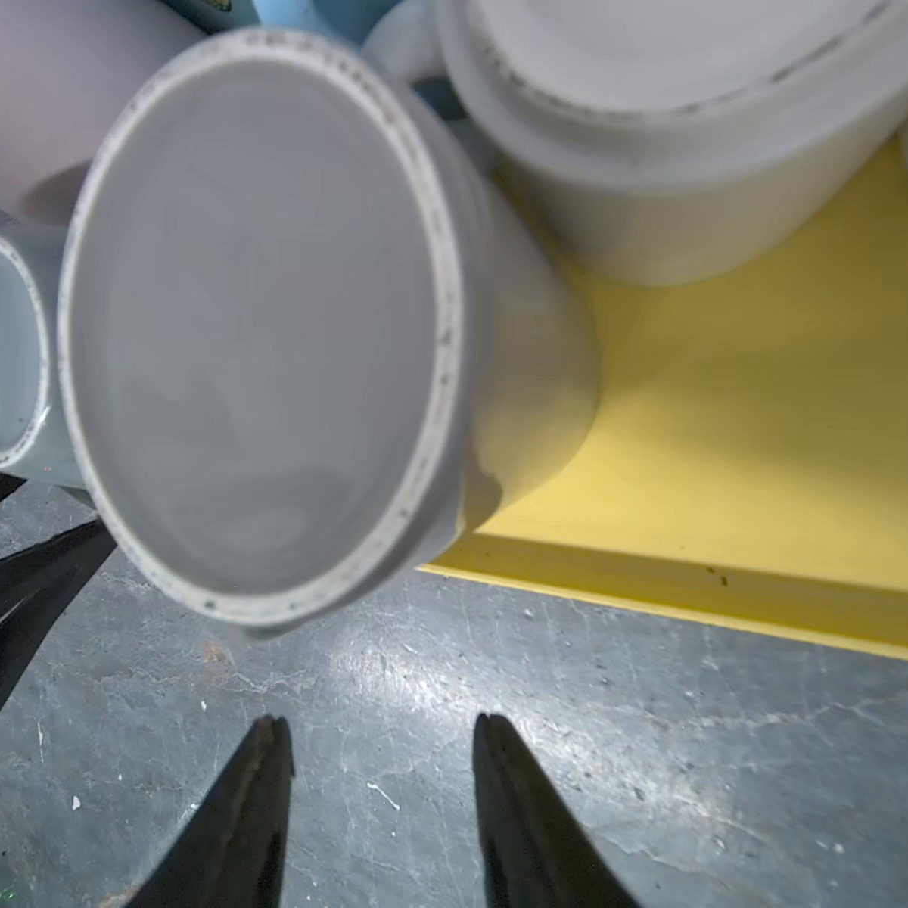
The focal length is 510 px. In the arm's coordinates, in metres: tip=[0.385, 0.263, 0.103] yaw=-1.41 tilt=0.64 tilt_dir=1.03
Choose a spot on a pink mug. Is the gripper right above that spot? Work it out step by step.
Pink mug: pixel (1, 83)
Going straight down, the gripper lands at: (508, 591)
Error right in the image: about -0.096 m
Error up in the image: about 0.131 m
Image right, in the arm's axes = (cos(yaw), sin(yaw)) = (cos(-1.41), sin(-1.41)) = (0.160, -0.987)
Image up, in the arm's axes = (-sin(yaw), cos(yaw)) = (0.987, 0.160)
Move = error right * image right + error up * image up = -0.096 * (0.160, -0.987) + 0.131 * (0.987, 0.160) = (0.114, 0.116) m
Target = tip + move = (0.385, 0.263) + (0.114, 0.116) = (0.499, 0.379) m
Distance to move = sqrt(0.114^2 + 0.116^2) = 0.163 m
Lined up (within 0.02 m)? 0.163 >= 0.02, so no
